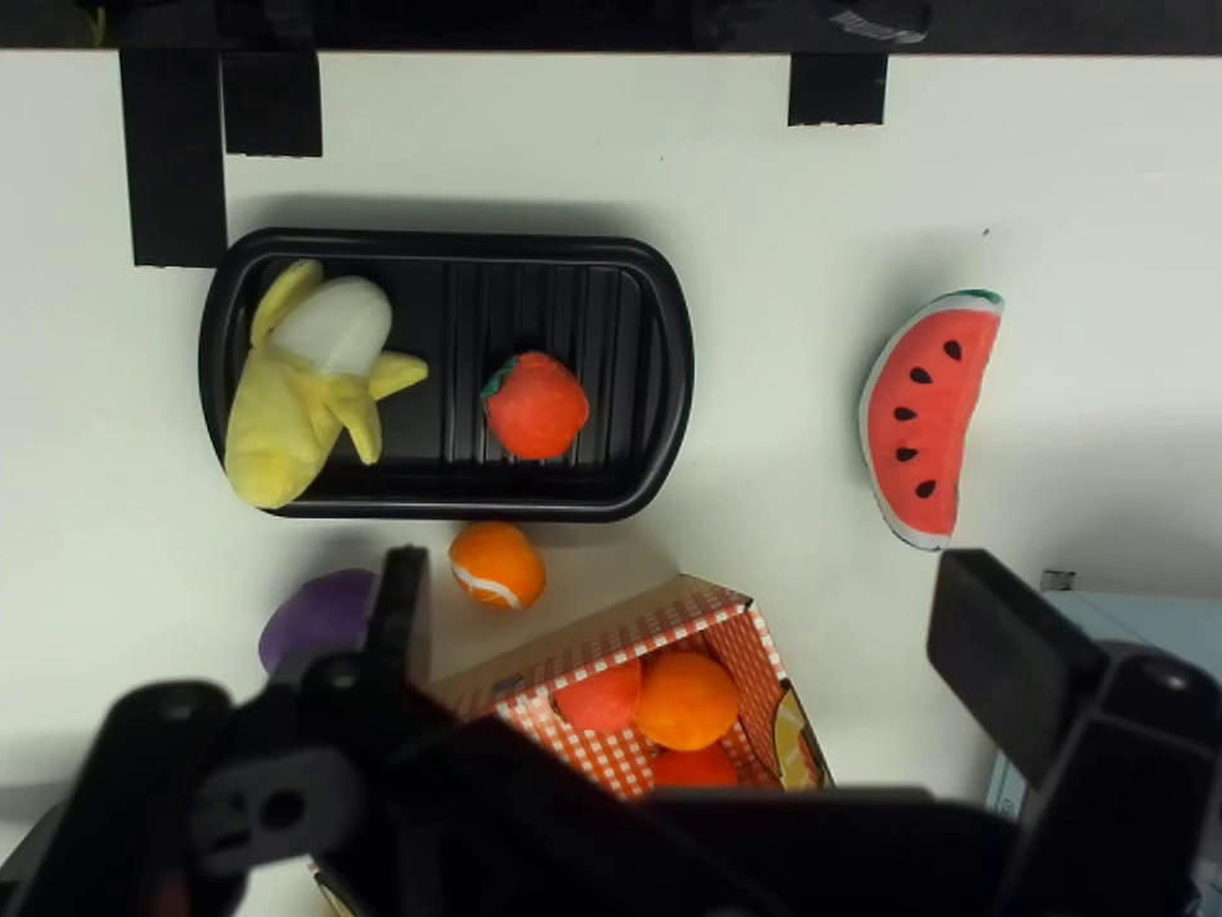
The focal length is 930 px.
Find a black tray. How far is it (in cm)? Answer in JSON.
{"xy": [621, 490], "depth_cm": 51.4}
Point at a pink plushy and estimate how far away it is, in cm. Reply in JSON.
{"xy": [598, 699], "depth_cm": 50.7}
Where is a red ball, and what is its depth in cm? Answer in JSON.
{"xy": [693, 767], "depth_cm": 53.8}
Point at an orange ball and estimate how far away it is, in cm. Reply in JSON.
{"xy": [686, 699], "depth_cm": 51.7}
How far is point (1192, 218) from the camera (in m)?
0.500
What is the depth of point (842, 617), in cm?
56.3
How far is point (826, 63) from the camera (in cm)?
47.3
